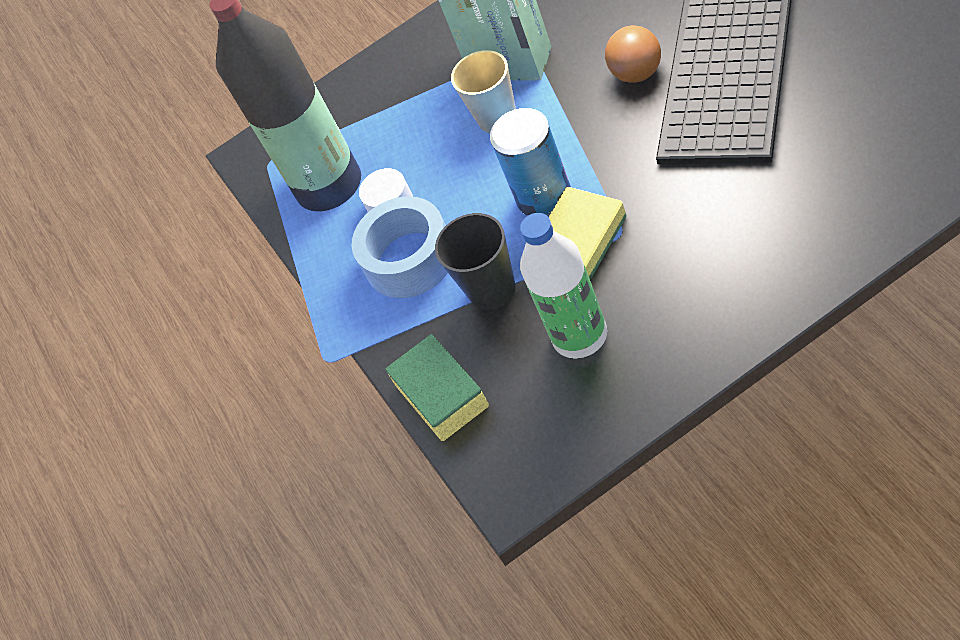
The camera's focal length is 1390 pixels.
The distance between the lens and the bottle seen at (x=284, y=107) is 155 cm.
Checking the surface at (x=336, y=533) against the ball seen at (x=633, y=54), the one with less depth is the ball seen at (x=633, y=54).
In camera coordinates, the surface at (x=371, y=253) has a depth of 160 cm.
From the lens, the sponge seen at (x=437, y=387) is about 146 cm away.
The distance between the lens and the surface at (x=421, y=464) is 233 cm.
